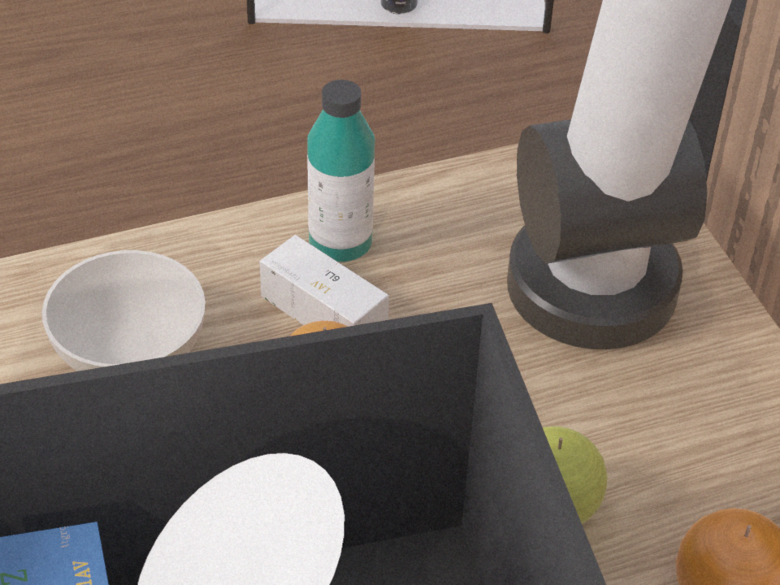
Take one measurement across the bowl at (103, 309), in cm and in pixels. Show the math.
Real span ≈ 12.1 cm
Edge pixels: (43, 320), (203, 293)
Span in the image = √((203 − 43)² + (320 − 293)²) = 162 px
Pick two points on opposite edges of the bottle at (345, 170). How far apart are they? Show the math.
Real span ≈ 5.2 cm
Edge pixels: (308, 170), (374, 170)
Span in the image = 374 − 308 = 66 px
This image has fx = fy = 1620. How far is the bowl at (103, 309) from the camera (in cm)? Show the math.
Distance from the camera = focal length × real span ÷ span in the image = 1620 × 12.1 ÷ 162 = 121.0 cm
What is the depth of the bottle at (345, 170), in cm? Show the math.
Distance from the camera = focal length × real span ÷ span in the image = 1620 × 5.2 ÷ 66 = 127.6 cm
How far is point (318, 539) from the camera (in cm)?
90.3
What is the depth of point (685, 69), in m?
1.062
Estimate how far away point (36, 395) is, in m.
0.938
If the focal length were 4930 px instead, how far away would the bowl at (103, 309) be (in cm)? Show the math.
Distance from the camera = focal length × real span ÷ span in the image = 4930 × 12.1 ÷ 162 = 368.2 cm
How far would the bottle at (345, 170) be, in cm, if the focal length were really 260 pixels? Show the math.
Distance from the camera = focal length × real span ÷ span in the image = 260 × 5.2 ÷ 66 = 20.5 cm
